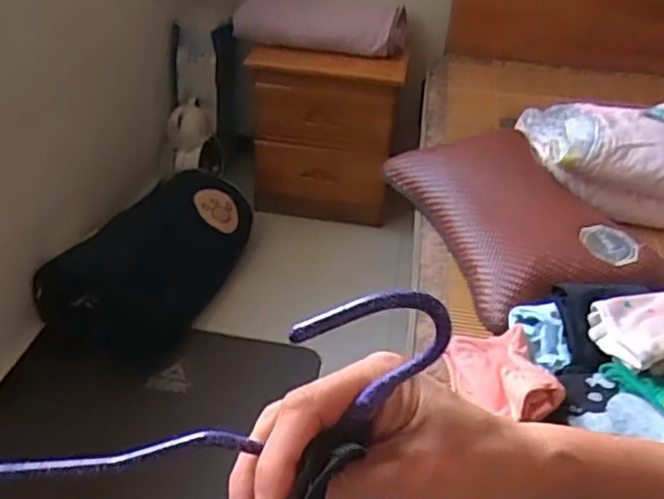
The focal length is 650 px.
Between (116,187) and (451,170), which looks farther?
(116,187)

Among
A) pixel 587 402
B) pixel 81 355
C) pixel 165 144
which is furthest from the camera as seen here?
pixel 165 144

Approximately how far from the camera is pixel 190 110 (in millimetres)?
1861

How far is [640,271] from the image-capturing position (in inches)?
35.62

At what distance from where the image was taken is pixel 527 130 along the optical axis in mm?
1279

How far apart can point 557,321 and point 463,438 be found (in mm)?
609

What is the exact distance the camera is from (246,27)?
2.413 meters

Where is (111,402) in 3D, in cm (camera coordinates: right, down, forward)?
(-44.8, 31.0, 133.5)

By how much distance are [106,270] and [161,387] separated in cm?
28.4

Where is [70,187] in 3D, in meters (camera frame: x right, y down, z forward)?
(-0.804, -0.190, 2.027)

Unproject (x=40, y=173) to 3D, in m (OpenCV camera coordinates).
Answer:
(-0.878, -0.228, 1.988)

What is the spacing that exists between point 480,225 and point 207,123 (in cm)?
108.6

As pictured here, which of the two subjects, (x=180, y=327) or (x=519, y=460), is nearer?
(x=519, y=460)

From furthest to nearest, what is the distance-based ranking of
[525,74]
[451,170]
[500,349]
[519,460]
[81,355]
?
[525,74]
[81,355]
[451,170]
[500,349]
[519,460]

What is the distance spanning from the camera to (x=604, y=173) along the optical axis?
1068 millimetres

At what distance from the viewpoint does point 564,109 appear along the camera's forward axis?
1.262m

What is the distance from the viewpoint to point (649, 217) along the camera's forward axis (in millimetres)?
1098

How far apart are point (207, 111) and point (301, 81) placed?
321 mm

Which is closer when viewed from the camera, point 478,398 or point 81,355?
point 478,398

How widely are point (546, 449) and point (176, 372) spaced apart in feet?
4.077

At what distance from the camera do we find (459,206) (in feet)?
3.521

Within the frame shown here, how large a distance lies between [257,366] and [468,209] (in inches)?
26.44

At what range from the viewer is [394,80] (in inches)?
64.28
